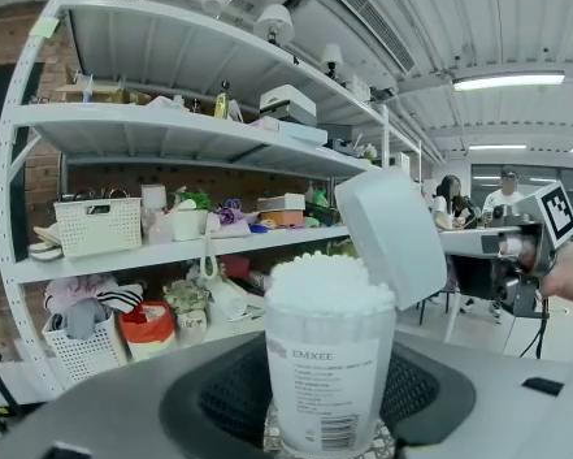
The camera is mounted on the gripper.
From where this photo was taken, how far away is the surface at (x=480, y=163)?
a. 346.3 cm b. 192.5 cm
a
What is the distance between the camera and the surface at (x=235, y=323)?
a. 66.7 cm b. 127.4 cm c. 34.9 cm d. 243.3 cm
a
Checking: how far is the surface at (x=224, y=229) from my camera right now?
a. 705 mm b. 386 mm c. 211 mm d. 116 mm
a
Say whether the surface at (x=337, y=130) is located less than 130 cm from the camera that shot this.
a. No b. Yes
b
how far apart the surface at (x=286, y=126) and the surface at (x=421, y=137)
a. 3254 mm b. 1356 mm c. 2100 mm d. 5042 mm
a
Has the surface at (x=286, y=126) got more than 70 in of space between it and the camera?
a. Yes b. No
b
